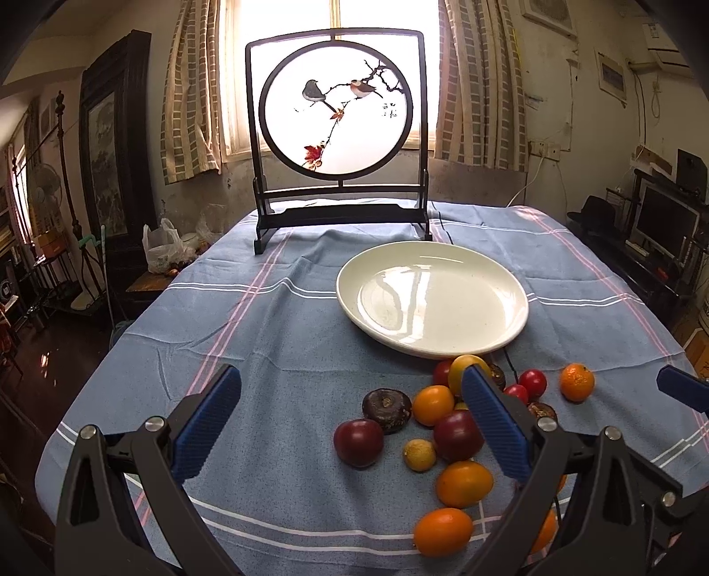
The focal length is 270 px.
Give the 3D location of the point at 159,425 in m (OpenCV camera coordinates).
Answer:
(-0.059, 0.041, 0.061)

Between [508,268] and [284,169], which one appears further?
[284,169]

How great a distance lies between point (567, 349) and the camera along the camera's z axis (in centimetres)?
26.1

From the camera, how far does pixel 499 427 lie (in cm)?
7.4

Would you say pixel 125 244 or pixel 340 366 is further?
pixel 125 244

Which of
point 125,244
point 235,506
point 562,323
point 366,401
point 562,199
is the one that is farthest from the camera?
point 125,244

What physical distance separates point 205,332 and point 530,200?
54.97 inches

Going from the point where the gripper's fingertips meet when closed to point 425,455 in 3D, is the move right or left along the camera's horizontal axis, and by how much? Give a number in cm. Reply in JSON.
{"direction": "right", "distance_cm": 5.5}

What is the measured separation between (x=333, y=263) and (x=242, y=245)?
0.715ft

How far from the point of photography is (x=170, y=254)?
103.2 cm

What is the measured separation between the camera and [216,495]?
0.149 metres

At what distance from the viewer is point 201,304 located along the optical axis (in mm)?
368

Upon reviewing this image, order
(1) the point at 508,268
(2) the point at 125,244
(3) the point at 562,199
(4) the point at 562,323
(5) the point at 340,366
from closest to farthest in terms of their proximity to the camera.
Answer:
1. (5) the point at 340,366
2. (4) the point at 562,323
3. (1) the point at 508,268
4. (3) the point at 562,199
5. (2) the point at 125,244

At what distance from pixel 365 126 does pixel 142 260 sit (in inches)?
53.51

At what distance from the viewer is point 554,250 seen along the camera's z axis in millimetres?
487

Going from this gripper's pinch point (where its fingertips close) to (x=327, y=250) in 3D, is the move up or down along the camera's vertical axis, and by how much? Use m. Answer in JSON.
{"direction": "up", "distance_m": 0.113}

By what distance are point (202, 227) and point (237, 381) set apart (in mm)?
1366

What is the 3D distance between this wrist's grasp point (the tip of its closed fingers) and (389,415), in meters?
0.103

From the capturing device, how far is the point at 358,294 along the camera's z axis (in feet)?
1.193

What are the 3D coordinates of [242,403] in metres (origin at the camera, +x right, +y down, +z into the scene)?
(-0.101, 0.104, 0.225)

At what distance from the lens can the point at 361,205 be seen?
55.0 centimetres

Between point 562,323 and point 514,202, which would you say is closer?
point 562,323

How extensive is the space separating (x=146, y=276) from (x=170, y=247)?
0.758ft

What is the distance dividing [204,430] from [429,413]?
0.588 feet

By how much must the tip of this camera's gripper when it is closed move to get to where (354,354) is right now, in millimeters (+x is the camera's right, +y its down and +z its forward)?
(5, 33, 156)

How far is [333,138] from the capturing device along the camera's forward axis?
0.472m

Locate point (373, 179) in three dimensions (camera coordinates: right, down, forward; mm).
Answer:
(103, -512, 1172)
